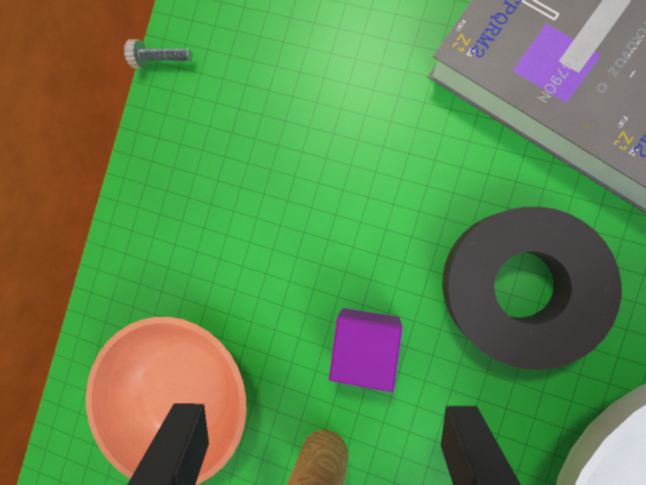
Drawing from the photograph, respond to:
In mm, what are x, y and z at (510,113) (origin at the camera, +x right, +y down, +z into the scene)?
(87, -60, 190)

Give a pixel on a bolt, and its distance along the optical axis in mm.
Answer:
[144,56], 219 mm

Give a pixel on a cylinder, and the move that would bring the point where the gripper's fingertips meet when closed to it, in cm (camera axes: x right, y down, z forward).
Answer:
(321,460), offset (-0.1, 3.8, 4.9)

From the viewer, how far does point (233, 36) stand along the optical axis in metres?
0.221

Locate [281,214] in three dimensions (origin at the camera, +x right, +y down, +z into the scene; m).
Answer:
(-0.022, -0.015, 0.216)

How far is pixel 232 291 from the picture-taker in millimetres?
219

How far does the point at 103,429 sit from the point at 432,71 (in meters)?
0.243

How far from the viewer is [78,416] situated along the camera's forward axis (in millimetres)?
230

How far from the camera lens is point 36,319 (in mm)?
673

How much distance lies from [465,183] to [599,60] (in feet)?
0.240

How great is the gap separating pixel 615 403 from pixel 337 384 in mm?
118

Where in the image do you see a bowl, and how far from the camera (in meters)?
(159,380), 0.219 meters

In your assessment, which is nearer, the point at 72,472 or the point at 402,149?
the point at 402,149

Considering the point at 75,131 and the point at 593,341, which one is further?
the point at 75,131

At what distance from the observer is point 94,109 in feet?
2.167

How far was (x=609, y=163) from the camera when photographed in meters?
0.173

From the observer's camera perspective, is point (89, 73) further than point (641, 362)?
Yes

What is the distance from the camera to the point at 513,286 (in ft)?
0.653

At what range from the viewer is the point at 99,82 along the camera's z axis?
2.146 ft

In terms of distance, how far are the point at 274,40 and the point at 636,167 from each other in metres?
0.181

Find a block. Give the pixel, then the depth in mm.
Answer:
(365,350), 179 mm
